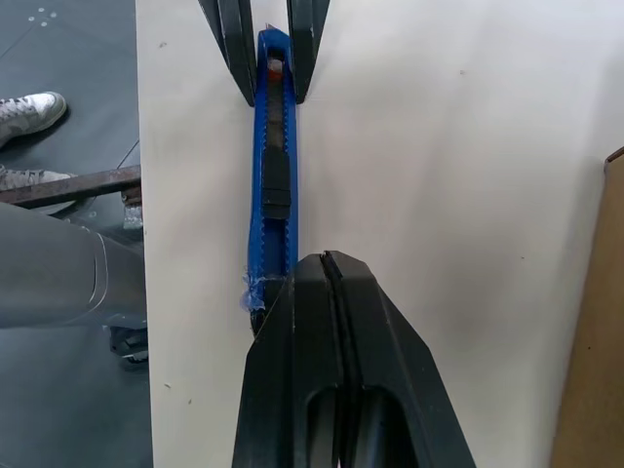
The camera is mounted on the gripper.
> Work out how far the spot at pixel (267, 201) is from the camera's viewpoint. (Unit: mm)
123 mm.
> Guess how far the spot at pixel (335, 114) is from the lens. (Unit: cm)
14.9 cm.
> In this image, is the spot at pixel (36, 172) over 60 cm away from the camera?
Yes.
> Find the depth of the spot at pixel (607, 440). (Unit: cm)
9.9 cm.
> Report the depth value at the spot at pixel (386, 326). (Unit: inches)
2.6 in.
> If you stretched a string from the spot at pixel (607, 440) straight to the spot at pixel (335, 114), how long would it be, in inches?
5.1 in.
